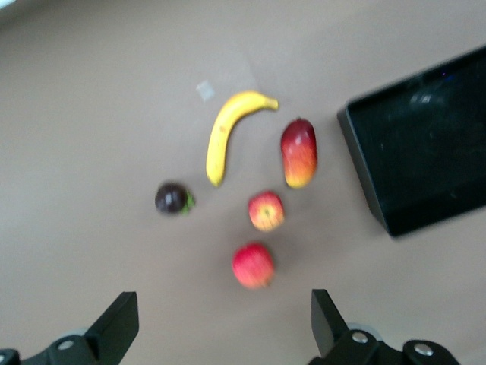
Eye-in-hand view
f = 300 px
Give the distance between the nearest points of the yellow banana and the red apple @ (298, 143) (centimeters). 4
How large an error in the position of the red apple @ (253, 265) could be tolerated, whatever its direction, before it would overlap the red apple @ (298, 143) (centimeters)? 12
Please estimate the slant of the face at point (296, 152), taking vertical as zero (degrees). 74
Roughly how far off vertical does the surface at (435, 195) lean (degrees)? 89
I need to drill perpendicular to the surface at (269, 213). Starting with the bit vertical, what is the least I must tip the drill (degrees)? 8
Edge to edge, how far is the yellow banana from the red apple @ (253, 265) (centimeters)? 12
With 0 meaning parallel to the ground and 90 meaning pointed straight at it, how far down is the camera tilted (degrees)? 81
